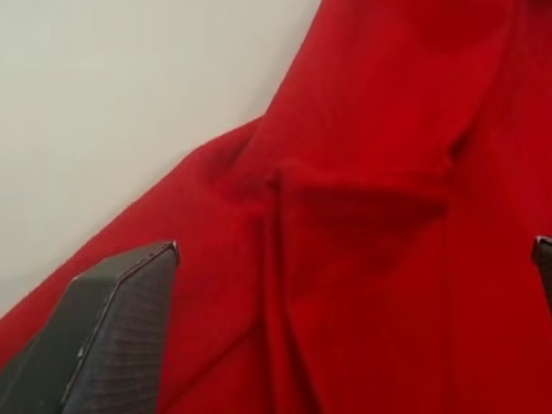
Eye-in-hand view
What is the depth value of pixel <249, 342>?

0.119 meters

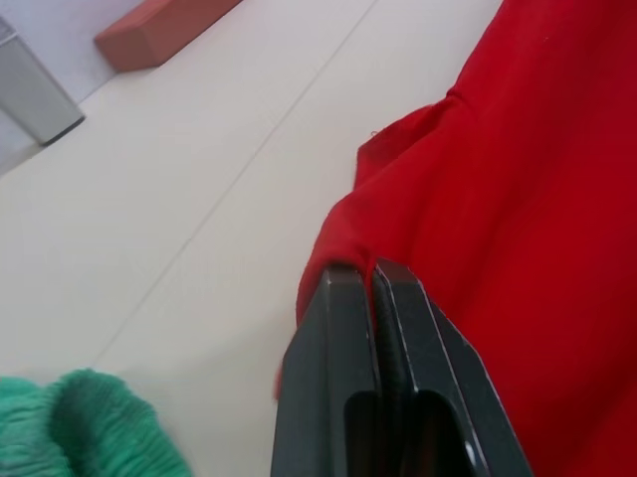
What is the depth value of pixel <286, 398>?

0.061 meters

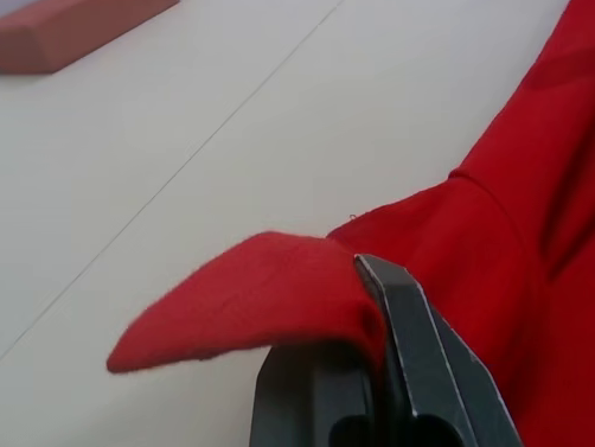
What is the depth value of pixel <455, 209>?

0.130 meters

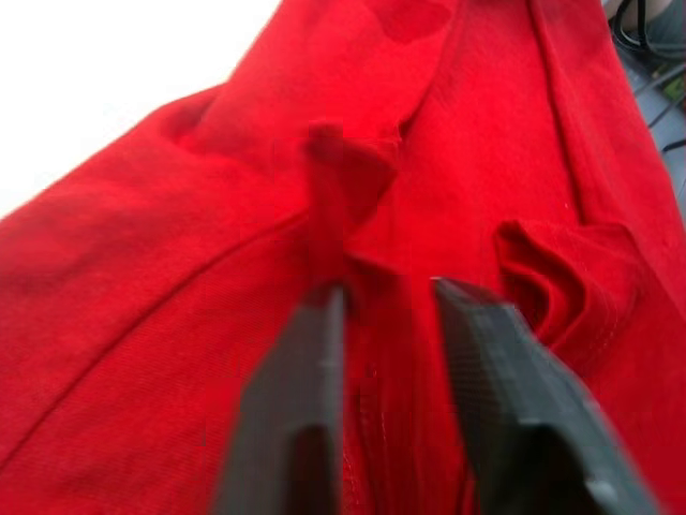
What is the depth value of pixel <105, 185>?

0.100 meters

